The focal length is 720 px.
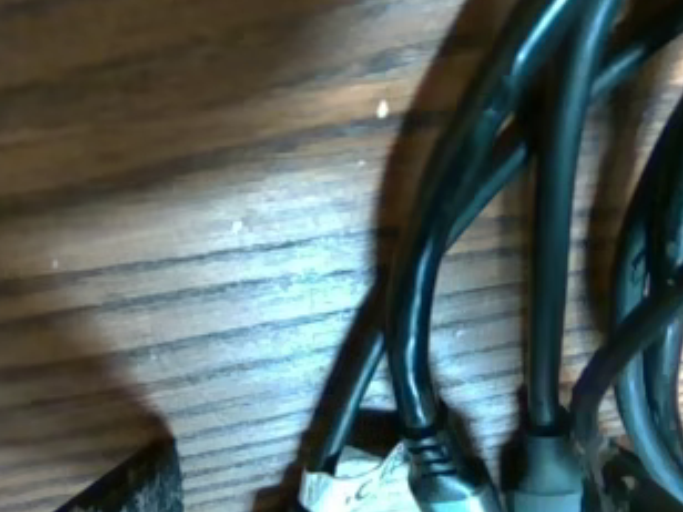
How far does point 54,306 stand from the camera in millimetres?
80

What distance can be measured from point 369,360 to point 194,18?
0.046 meters

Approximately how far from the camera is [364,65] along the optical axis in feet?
0.222

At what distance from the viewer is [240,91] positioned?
0.068m

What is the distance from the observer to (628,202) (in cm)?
8.2

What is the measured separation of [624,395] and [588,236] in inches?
0.90

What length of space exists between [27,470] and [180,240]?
41 millimetres

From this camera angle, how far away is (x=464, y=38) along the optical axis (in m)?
0.068

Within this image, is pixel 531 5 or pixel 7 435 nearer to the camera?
pixel 531 5

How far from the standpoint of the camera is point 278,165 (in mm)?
73

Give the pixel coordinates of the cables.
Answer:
(548, 271)

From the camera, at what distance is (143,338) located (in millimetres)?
84

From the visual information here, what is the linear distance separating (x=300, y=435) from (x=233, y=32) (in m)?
0.056

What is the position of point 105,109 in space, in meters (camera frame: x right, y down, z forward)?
(-0.021, -0.013, 0.067)

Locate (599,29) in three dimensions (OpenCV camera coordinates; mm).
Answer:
(24, -21, 64)

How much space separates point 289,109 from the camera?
70mm

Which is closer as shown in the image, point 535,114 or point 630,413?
point 535,114
